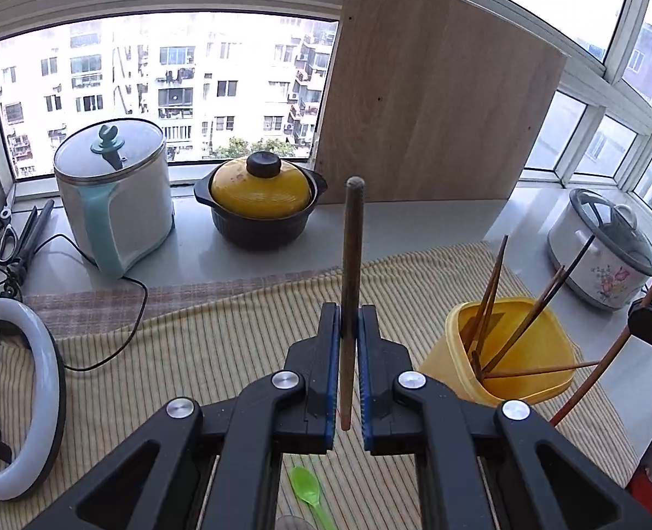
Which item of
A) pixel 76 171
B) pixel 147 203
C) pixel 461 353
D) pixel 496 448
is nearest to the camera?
pixel 496 448

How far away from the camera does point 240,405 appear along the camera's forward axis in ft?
0.24

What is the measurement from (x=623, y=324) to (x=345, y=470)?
690 millimetres

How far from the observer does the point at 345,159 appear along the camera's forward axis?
1.820 feet

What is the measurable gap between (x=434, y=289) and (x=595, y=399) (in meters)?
0.35

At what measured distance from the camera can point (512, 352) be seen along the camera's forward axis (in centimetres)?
35.5

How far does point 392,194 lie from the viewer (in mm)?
646

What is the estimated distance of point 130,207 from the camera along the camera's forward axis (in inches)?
14.11

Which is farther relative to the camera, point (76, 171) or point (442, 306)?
point (442, 306)

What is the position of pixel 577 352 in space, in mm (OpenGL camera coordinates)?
(429, -166, -452)

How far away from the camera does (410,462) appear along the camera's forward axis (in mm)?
317

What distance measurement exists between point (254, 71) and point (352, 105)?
179 mm

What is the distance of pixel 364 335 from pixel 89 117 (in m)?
0.60

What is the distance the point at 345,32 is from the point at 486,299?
1.308 feet

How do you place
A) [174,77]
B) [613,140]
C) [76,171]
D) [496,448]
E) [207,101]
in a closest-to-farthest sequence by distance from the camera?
[496,448]
[76,171]
[174,77]
[207,101]
[613,140]

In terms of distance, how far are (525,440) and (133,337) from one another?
399 millimetres

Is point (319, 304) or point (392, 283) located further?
point (392, 283)

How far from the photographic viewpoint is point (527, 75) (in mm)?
527

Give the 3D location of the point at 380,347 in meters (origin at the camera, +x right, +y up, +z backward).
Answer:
(0.015, -0.024, -0.094)

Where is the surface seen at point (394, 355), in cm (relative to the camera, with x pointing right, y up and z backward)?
(1.9, -2.6, -9.1)

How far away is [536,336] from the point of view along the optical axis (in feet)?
1.06

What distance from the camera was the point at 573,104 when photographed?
77.0 centimetres

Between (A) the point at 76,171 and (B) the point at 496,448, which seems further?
(A) the point at 76,171
